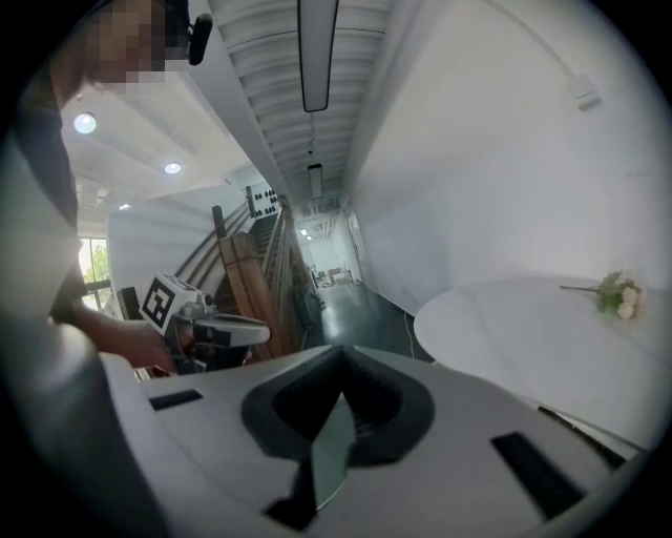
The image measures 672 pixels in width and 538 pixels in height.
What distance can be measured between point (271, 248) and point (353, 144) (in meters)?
1.931

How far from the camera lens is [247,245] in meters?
0.821

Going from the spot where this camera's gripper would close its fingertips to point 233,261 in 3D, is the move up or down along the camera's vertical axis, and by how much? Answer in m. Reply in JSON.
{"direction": "up", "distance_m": 0.089}

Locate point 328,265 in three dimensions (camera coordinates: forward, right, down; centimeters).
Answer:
(543.8, -43.8, -7.3)

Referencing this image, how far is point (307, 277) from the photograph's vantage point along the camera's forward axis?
2.902m

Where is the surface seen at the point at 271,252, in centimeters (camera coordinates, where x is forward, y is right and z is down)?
(143.6, -66.3, -14.1)

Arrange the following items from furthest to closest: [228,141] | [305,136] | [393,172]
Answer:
[228,141] > [305,136] > [393,172]

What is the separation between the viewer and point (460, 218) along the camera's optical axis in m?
0.784

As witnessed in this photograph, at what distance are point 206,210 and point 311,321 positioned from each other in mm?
2980

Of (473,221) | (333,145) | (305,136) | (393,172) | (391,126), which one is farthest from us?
(333,145)

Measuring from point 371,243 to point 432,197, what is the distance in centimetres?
172.6

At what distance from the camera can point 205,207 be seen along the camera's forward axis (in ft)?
8.155

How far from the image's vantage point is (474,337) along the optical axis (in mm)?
313

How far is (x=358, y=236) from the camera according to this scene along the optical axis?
3.382 metres

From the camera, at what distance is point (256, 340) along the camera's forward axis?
0.184m

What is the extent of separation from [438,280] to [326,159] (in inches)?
99.70

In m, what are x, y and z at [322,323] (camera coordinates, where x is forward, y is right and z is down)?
(2.667, -0.313, 0.974)

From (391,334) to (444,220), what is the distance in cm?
137.5

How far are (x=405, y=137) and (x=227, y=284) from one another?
126.03 inches

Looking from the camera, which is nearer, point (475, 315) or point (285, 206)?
point (475, 315)

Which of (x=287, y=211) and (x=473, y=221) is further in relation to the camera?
(x=287, y=211)

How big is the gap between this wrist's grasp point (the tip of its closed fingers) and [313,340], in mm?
2249

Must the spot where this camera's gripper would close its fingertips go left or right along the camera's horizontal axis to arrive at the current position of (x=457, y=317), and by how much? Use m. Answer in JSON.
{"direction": "right", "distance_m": 0.376}

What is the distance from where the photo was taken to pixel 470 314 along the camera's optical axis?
40.7 centimetres

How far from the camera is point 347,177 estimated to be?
9.330 ft

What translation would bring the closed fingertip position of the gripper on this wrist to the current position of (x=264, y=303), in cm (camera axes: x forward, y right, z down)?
(73.8, -43.4, 15.2)

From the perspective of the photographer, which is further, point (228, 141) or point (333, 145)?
point (228, 141)
